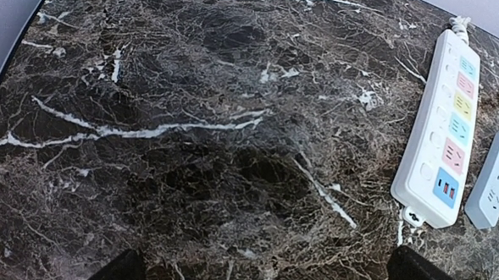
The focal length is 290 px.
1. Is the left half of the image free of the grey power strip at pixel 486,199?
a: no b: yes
b: yes
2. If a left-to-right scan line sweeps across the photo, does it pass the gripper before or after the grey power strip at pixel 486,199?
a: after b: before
b: before
